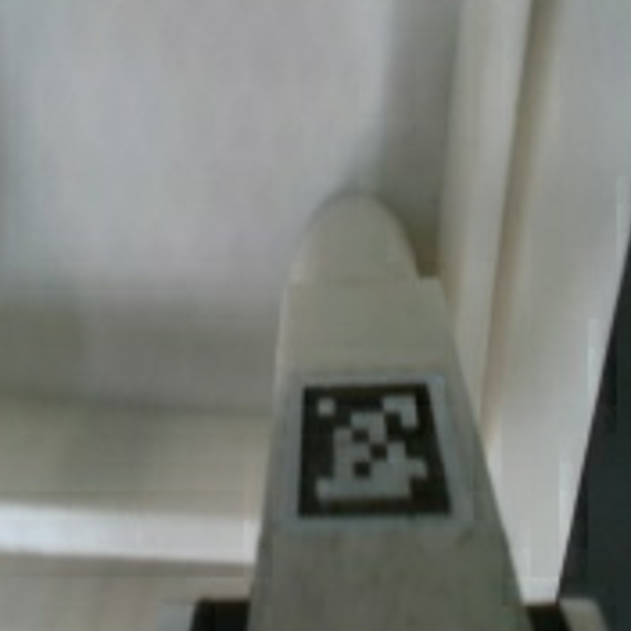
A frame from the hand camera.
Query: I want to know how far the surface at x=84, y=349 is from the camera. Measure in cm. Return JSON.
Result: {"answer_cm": 14.4}
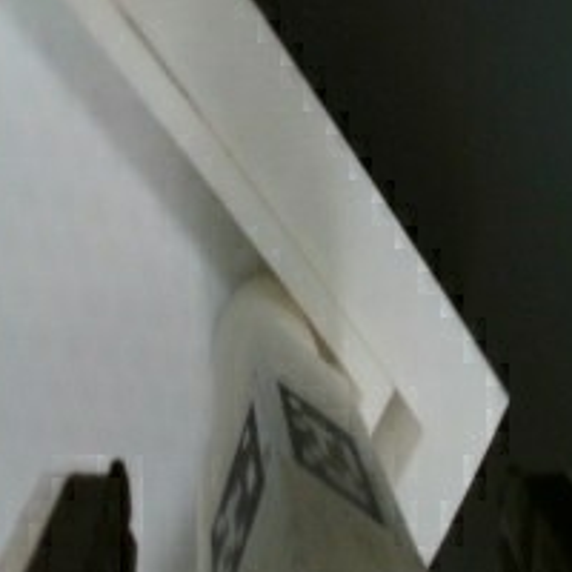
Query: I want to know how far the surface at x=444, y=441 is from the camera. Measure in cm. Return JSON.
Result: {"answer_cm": 14.0}
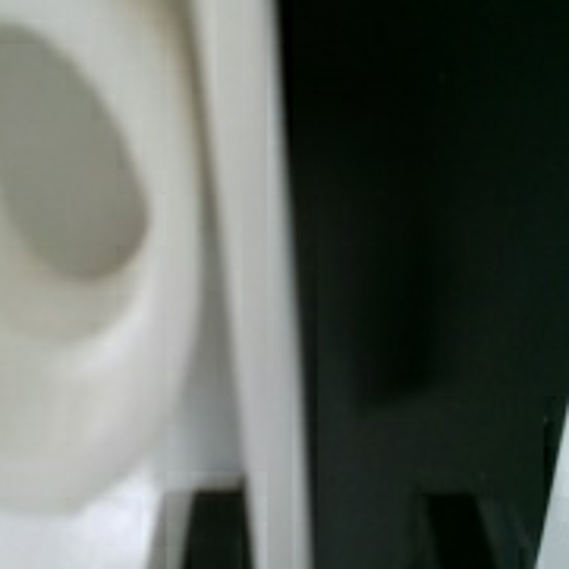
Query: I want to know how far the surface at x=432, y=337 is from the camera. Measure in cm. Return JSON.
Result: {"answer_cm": 9.8}
